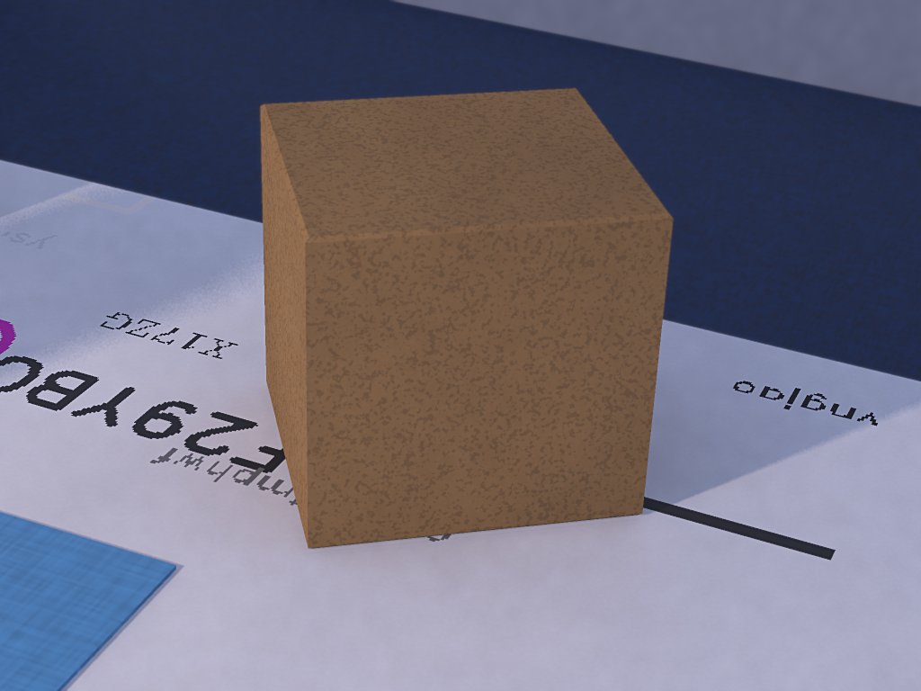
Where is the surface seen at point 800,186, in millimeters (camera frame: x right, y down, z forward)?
(480, -225, 2508)

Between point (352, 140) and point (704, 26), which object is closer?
point (352, 140)

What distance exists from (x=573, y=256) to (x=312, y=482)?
67mm

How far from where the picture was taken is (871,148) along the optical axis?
2638 millimetres

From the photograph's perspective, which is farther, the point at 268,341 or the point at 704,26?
the point at 704,26

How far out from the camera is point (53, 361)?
411 millimetres

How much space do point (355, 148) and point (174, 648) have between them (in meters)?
0.103

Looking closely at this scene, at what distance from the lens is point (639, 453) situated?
35.7 cm

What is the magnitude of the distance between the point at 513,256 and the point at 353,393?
40 mm

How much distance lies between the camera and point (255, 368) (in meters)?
0.412

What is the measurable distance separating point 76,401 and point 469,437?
10.1 centimetres

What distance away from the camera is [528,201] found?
33.4 centimetres

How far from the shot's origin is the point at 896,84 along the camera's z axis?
279.3 cm

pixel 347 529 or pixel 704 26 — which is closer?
pixel 347 529

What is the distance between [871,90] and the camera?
2.816 meters

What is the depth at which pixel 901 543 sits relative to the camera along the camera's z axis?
36.0cm

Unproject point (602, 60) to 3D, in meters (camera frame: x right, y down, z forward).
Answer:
(0.233, -0.468, 2.917)
